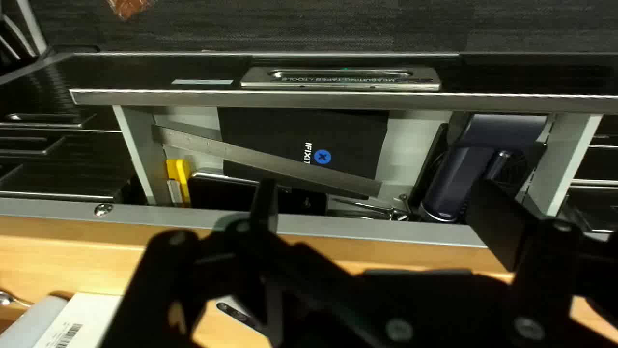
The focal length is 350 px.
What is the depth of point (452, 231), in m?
0.41
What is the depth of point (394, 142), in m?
0.46
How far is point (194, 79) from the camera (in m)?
0.40
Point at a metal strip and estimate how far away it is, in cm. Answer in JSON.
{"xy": [320, 175], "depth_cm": 46.1}
